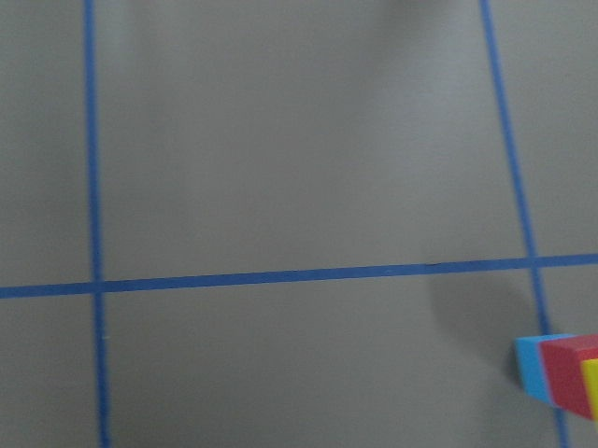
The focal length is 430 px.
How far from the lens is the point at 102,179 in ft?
1.33

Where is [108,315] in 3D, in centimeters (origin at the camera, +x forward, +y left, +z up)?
(38.8, 17.0, -8.1)

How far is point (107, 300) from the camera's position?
390 millimetres

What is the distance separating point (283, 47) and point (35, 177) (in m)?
0.27

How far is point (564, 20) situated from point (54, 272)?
1.832 feet

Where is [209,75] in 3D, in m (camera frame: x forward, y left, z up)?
(0.421, 0.087, 0.147)

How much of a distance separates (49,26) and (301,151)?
0.28 meters

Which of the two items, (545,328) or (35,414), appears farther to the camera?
(545,328)

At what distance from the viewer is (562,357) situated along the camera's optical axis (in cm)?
33.0

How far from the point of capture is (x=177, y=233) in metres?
0.40

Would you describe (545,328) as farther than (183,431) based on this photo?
Yes

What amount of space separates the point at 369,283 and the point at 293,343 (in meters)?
0.09

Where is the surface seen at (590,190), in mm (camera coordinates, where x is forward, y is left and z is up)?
(420, -284, 34)

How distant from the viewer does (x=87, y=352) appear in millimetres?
383

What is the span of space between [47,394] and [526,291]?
17.39 inches

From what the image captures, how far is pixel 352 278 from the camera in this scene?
1.313 ft

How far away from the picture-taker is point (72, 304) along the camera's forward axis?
0.39 metres

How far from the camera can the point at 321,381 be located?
0.39m

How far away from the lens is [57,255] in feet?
1.29

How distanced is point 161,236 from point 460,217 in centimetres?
28.0
